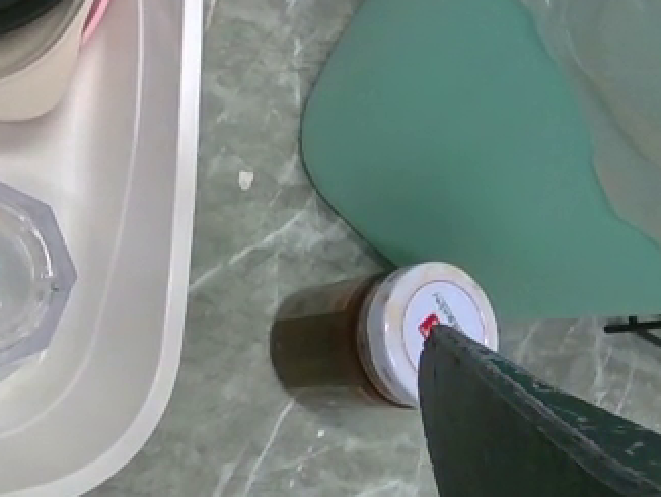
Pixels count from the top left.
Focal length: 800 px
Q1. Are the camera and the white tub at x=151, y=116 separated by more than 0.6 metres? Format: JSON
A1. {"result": false}

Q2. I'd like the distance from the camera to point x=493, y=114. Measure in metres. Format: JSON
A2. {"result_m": 0.318}

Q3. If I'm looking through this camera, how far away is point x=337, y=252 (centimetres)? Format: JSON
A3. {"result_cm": 43.4}

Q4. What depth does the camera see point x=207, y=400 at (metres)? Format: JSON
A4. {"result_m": 0.378}

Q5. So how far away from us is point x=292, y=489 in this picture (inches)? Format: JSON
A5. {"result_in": 15.6}

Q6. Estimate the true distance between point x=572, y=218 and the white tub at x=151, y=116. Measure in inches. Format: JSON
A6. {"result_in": 6.9}

